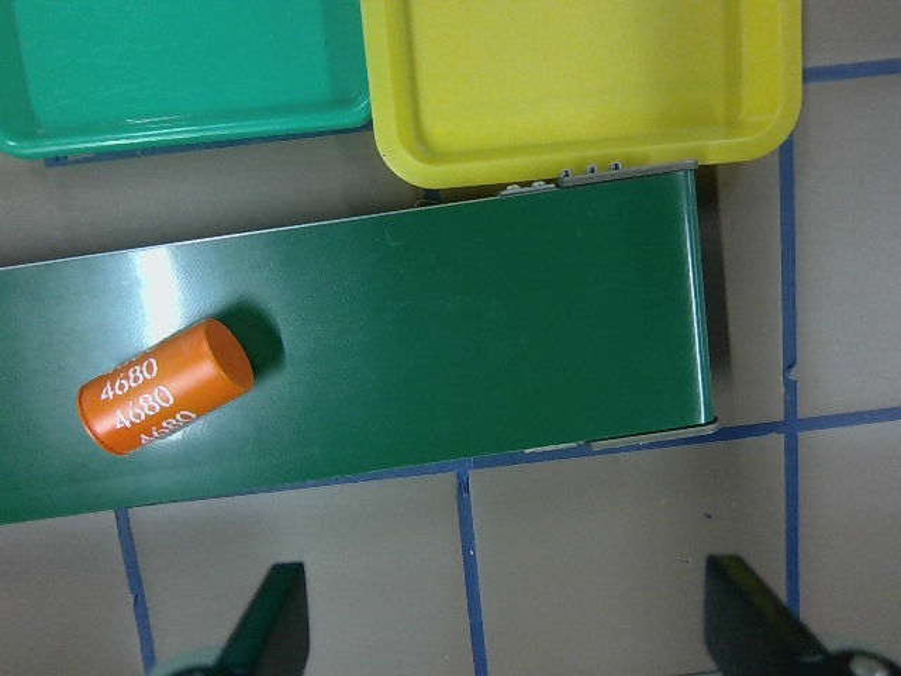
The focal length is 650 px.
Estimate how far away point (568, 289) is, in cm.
38.1
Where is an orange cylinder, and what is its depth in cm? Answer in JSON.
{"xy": [199, 369], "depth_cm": 35.5}
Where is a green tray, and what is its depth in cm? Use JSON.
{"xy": [102, 76], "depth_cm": 41.7}
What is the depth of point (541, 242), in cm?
37.6
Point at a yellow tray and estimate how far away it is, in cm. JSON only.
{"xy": [493, 90], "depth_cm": 42.6}
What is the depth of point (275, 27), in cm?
41.6
